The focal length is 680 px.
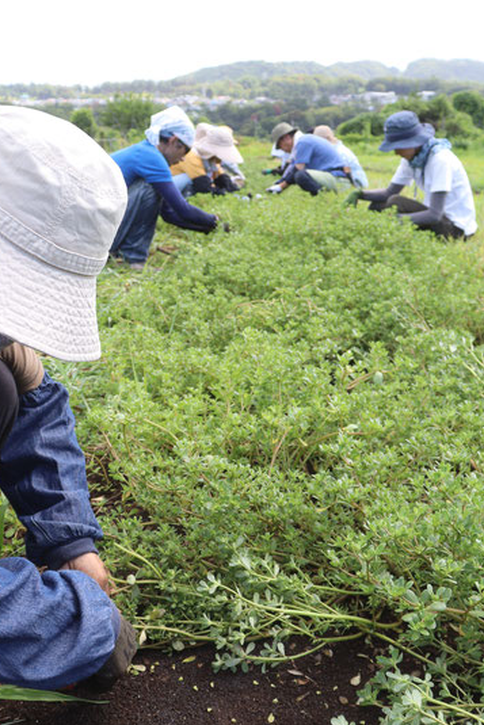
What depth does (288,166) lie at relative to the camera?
8112mm

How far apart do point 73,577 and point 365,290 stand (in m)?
2.33

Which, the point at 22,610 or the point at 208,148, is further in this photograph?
the point at 208,148

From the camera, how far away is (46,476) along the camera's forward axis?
1725 millimetres

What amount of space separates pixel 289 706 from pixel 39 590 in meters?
0.66

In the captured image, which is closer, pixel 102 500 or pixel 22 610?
pixel 22 610

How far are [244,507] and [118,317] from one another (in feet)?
6.19

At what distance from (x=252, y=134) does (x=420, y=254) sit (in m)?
21.7

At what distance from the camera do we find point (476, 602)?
1404mm

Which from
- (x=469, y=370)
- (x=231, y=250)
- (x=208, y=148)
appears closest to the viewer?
(x=469, y=370)

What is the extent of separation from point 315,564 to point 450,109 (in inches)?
1118

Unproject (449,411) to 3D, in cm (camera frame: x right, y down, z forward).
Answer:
(65, 15, 210)

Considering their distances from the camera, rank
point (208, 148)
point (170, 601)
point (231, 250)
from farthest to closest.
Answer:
point (208, 148) > point (231, 250) > point (170, 601)

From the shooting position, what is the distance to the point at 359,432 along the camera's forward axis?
2064 millimetres

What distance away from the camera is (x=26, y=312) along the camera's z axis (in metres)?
1.11

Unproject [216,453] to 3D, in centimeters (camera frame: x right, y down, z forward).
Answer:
(-8, 28, 206)

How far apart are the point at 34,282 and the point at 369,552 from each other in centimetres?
91

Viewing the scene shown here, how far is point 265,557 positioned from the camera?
178cm

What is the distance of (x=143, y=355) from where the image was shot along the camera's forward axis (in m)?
2.76

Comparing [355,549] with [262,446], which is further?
[262,446]

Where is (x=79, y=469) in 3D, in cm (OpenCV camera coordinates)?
(-43, 28, 177)

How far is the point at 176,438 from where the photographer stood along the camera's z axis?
2.01 m

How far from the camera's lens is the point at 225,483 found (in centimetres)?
174
